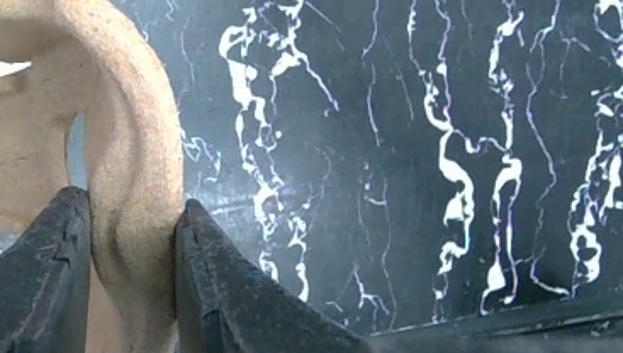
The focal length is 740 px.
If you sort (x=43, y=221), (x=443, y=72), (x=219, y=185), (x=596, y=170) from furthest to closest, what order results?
(x=596, y=170) → (x=443, y=72) → (x=219, y=185) → (x=43, y=221)

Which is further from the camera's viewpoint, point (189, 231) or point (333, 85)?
point (333, 85)

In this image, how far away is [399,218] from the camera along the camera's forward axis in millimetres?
524

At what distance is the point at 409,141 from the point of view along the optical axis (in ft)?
1.697

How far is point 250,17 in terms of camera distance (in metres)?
0.455

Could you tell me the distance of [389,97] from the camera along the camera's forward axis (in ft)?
1.659

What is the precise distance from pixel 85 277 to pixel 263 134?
13.81 inches

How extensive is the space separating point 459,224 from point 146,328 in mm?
424

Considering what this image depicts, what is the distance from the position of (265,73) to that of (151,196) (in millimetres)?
344

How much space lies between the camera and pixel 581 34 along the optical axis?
1.841 feet

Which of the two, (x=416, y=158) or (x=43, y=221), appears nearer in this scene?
(x=43, y=221)

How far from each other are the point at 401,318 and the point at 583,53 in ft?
0.742

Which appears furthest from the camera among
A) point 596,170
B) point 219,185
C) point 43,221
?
point 596,170

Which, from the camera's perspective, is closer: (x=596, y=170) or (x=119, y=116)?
(x=119, y=116)

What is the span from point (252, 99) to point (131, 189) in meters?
0.340

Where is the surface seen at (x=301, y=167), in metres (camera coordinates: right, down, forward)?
(-0.008, -0.006, 0.487)

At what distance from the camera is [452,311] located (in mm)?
554

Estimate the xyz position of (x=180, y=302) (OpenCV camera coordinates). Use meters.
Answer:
(-0.022, 0.022, 0.125)

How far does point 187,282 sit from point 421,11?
1.385 ft

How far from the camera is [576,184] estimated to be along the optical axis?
1.904 ft

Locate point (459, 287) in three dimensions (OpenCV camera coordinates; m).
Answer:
(0.098, 0.076, 0.553)

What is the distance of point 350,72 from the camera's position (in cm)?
49.1

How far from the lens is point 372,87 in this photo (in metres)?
0.499
